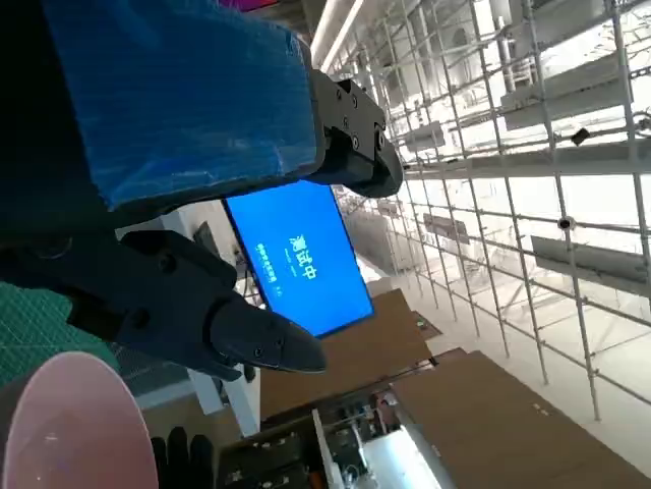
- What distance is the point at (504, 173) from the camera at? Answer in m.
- 3.50 m
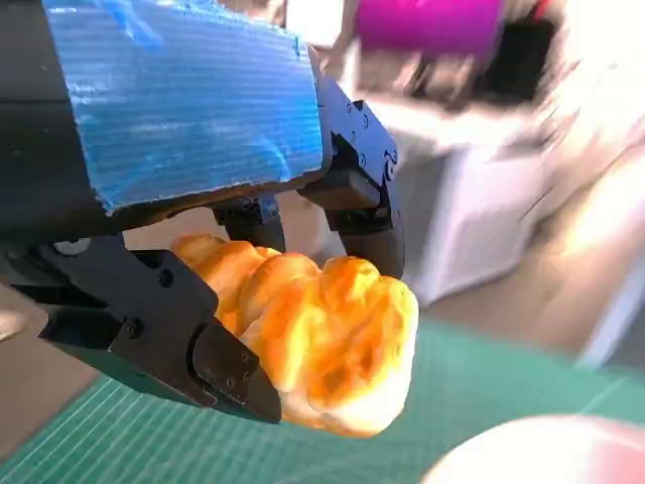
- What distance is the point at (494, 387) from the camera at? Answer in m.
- 0.36 m
